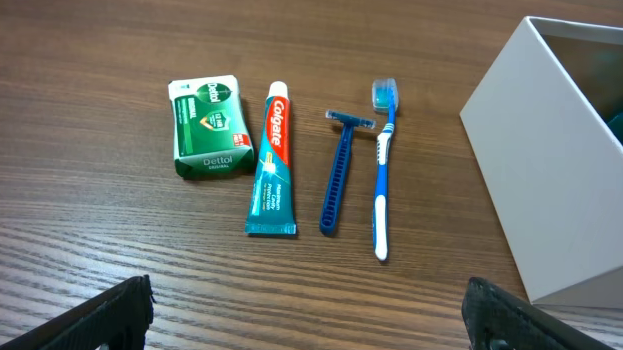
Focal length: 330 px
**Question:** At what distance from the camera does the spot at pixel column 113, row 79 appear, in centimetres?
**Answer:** 29.8 cm

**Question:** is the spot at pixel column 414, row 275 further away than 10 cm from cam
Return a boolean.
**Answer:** True

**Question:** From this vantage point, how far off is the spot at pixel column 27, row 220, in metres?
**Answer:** 0.210 m

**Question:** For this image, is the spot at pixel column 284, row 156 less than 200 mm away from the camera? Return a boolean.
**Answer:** False

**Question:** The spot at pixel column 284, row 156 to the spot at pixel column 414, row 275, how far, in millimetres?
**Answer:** 126 mm

